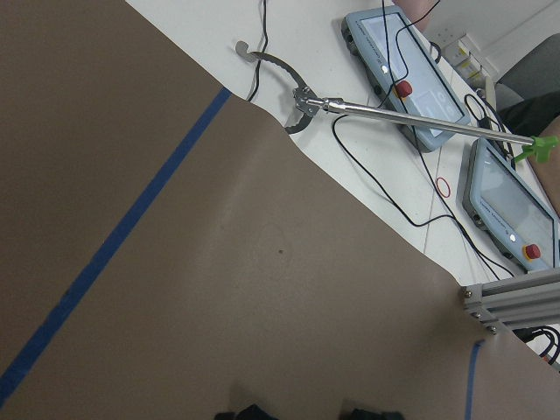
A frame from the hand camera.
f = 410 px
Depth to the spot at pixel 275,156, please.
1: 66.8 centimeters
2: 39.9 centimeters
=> 2
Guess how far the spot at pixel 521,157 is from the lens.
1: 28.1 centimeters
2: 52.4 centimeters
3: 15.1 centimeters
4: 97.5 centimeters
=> 4
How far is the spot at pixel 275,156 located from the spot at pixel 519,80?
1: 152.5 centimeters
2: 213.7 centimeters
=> 1
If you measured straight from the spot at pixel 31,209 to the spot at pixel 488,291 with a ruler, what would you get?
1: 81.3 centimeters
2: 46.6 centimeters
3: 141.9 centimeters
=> 2
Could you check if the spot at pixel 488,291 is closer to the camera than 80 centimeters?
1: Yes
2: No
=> 1
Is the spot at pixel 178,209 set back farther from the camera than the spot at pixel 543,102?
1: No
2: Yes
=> 1
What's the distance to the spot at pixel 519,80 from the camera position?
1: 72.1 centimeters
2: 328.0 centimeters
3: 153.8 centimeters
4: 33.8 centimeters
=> 3
